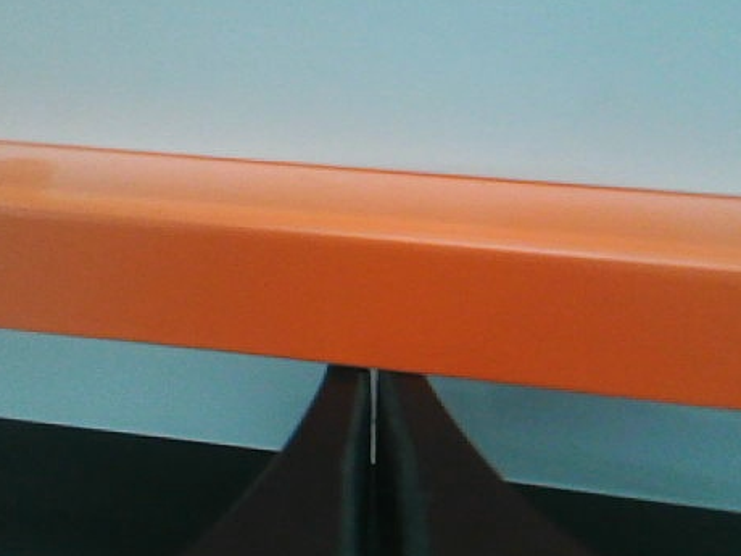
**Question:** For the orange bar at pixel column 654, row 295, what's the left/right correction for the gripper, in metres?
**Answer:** Right: 0.037 metres.

